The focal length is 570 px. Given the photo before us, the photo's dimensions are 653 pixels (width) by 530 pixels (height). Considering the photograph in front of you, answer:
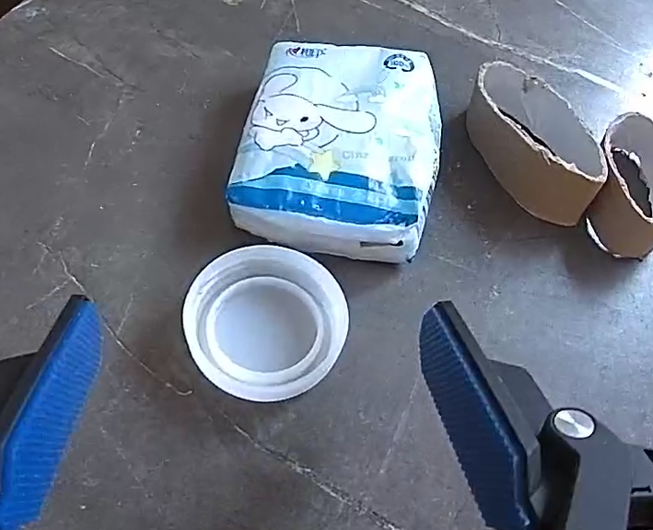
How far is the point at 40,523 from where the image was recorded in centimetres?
11.1

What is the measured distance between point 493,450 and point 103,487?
8.8cm

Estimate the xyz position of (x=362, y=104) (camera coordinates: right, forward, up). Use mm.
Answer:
(11, 163, 47)

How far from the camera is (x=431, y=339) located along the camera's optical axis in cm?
11.7

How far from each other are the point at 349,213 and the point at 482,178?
0.063 m

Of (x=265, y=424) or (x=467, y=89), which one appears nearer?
(x=265, y=424)

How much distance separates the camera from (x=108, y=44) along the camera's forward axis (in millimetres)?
200

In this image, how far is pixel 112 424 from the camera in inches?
5.03

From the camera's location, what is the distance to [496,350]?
0.154 meters

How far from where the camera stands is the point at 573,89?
8.85 inches

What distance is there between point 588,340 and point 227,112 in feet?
0.462

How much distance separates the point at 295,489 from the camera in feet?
0.416

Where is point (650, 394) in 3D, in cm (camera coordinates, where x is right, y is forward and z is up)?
(10.0, 15.1, -4.4)

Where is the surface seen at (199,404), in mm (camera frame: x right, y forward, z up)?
(-30, 135, -35)

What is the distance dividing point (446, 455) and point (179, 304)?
0.080 meters

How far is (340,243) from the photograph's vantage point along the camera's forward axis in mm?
154

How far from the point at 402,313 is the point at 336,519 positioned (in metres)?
0.059

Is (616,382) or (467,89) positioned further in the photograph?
(467,89)

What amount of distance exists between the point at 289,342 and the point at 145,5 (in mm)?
164

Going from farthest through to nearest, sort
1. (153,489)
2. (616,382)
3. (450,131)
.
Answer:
(450,131) > (616,382) > (153,489)

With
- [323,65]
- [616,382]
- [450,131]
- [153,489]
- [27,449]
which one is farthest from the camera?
[450,131]

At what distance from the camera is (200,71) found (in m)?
0.198

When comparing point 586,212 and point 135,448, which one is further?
point 586,212
